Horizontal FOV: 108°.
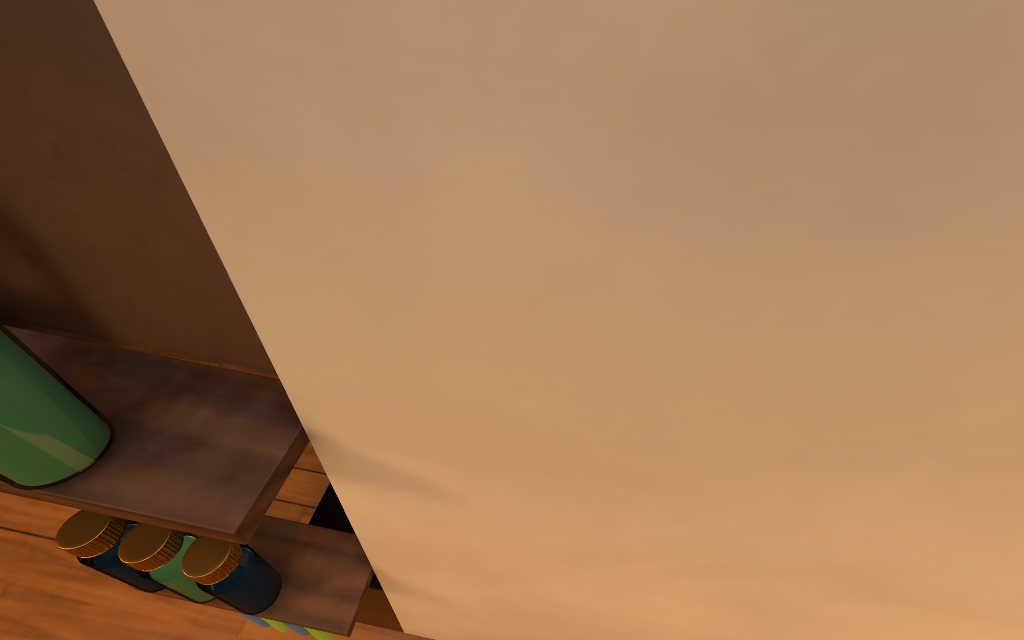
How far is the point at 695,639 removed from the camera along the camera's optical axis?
0.705 meters

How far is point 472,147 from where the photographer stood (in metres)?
0.173

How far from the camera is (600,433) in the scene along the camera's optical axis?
30.9cm

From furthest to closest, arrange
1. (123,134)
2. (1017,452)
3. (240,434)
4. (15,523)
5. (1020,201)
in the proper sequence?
(15,523) → (123,134) → (240,434) → (1017,452) → (1020,201)

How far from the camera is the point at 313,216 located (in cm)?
21.2

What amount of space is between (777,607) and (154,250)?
2.065 m

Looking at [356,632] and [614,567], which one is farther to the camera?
[356,632]

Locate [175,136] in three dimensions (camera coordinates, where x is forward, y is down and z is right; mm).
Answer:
(192, -93, -171)

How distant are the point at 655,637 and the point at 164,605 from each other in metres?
1.483

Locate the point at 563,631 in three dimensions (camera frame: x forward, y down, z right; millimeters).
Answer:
(835, 688, 114)

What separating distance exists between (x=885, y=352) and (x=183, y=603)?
183.3cm

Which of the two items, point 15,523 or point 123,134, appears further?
point 15,523

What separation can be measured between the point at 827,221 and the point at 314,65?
236 mm

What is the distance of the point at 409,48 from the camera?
15.1 cm

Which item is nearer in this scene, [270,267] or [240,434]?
[270,267]

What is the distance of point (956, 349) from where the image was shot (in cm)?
20.5

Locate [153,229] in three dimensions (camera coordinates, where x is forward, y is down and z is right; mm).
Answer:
(1369, -328, -1300)

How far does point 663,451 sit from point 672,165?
236 millimetres

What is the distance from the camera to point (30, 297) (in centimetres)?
176.5

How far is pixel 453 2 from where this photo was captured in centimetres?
14.0

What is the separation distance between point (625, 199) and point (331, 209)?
15.5cm

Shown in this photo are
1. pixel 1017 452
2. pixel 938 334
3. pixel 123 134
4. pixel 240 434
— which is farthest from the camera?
pixel 123 134

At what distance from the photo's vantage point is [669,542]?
43.2cm
